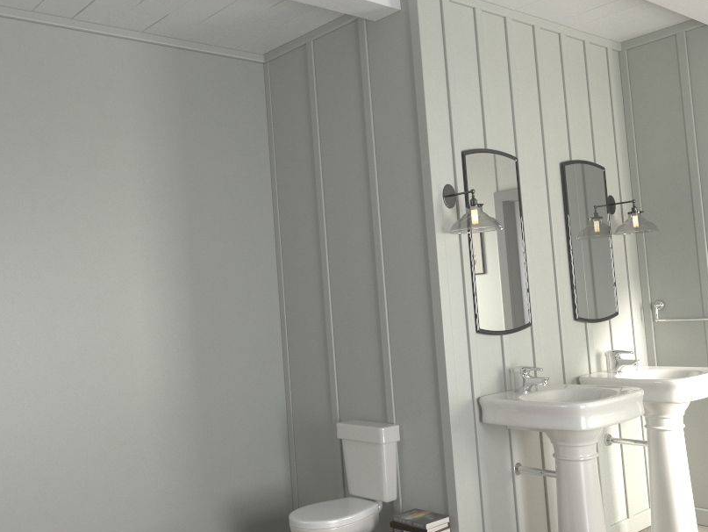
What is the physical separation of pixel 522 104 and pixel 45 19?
7.68 feet

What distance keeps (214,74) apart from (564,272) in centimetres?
213

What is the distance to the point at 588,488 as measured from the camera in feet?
11.0

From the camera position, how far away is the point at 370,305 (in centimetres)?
376

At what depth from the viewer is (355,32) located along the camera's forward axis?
379 centimetres

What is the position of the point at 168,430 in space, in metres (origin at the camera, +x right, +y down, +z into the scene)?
(-0.91, 0.80, 3.77)

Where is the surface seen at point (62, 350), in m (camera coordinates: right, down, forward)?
(-1.31, 0.38, 3.45)

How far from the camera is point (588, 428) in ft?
10.3

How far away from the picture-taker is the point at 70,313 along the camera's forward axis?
11.4 ft

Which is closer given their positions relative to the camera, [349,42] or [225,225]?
[349,42]

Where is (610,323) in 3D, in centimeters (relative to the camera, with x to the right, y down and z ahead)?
(141, 32, 434)

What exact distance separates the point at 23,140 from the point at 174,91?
0.85 m

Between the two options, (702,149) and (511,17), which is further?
(702,149)

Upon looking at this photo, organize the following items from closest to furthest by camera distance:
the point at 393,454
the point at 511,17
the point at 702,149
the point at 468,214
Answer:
the point at 468,214, the point at 393,454, the point at 511,17, the point at 702,149

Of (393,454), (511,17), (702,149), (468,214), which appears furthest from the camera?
(702,149)

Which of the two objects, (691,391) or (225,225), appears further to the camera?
(225,225)

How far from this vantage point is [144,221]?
12.4 ft

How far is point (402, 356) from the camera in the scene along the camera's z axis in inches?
142

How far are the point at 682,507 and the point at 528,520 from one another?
801mm

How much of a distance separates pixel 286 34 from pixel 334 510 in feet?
7.83

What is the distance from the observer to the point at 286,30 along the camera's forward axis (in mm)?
3972

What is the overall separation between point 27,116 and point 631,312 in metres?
3.37

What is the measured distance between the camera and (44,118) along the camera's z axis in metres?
3.47
